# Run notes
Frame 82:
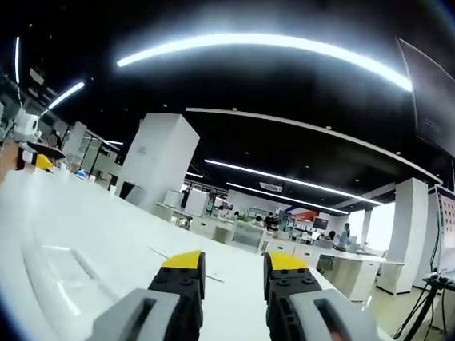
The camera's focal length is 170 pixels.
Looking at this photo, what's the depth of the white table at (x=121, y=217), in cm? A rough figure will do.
Approximately 72 cm.
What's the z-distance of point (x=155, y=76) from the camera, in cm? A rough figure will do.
251 cm from the camera.
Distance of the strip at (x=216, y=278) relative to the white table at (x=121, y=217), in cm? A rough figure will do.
60 cm
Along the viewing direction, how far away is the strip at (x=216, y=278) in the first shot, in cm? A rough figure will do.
Around 43 cm.
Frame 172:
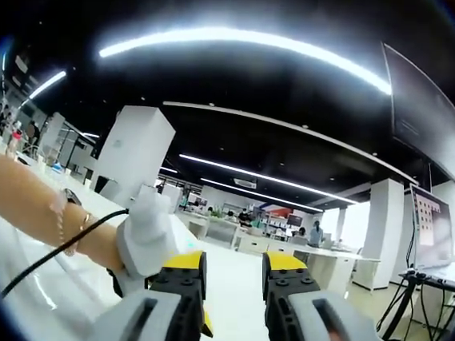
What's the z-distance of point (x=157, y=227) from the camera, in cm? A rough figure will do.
Roughly 13 cm.
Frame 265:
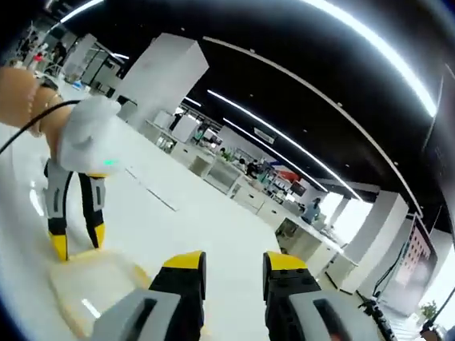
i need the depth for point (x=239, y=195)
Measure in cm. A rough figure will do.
Estimated at 235 cm.
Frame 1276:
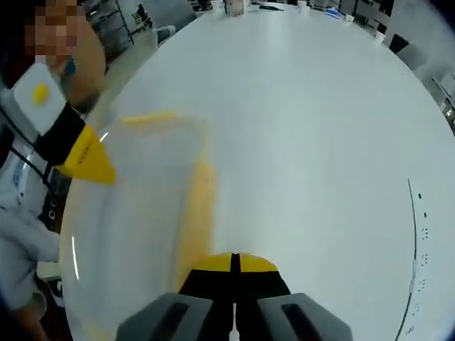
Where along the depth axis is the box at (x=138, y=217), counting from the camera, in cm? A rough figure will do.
The box at (x=138, y=217) sits about 17 cm away.
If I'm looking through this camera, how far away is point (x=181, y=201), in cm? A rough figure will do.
Looks like 18 cm.
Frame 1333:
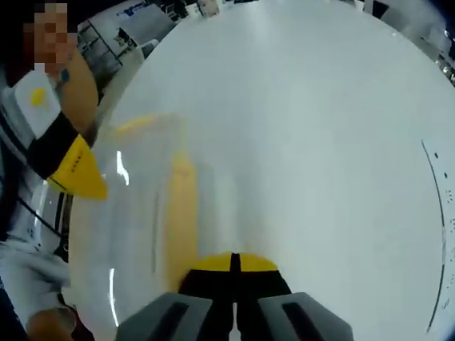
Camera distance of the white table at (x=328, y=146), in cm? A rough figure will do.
I'd estimate 15 cm.
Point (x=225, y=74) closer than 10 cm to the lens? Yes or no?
No.
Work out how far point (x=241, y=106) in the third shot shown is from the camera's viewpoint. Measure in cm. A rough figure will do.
About 449 cm from the camera.
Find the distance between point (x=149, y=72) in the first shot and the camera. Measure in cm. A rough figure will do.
Close to 242 cm.
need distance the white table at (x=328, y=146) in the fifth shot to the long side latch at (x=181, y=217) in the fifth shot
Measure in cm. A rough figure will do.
Straight line: 17 cm.
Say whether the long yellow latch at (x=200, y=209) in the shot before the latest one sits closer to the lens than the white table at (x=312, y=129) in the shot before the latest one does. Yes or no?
Yes.
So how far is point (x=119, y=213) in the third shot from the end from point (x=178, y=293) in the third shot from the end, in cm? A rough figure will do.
It's about 31 cm.
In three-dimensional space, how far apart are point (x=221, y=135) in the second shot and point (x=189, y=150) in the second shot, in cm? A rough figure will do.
Just about 155 cm.
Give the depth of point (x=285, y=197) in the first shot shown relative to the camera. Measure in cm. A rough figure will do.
It's 471 cm away.
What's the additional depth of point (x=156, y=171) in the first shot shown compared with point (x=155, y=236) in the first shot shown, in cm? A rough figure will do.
Roughly 227 cm farther from the camera.
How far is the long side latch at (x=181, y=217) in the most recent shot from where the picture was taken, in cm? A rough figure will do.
The long side latch at (x=181, y=217) in the most recent shot sits about 16 cm away.
